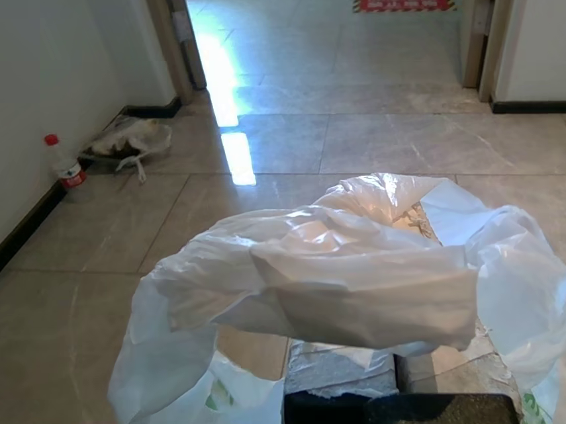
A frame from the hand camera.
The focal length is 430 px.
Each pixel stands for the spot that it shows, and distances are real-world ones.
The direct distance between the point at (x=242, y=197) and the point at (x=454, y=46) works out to 5 feet.
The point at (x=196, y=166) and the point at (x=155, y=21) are 2 feet apart.
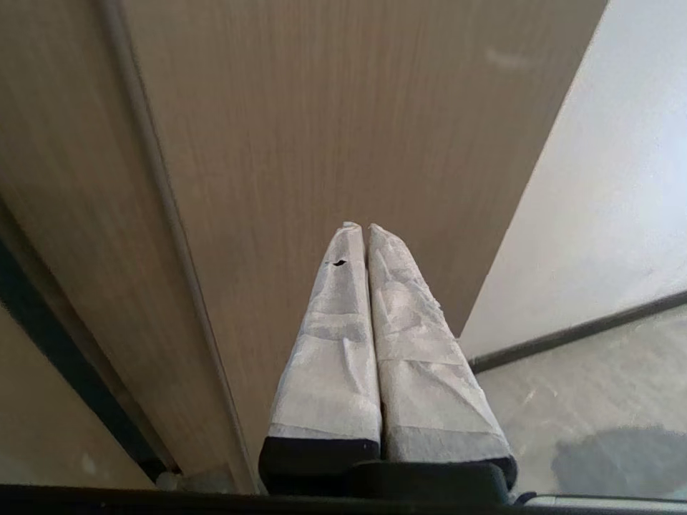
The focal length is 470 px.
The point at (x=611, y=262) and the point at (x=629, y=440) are 1 foot apart.
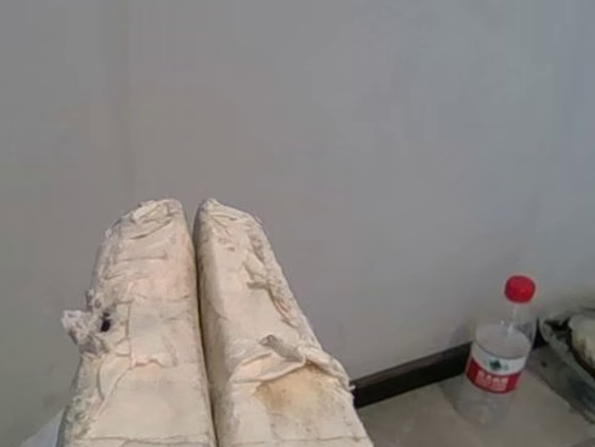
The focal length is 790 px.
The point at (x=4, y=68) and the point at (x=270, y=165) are 1 foot apart.
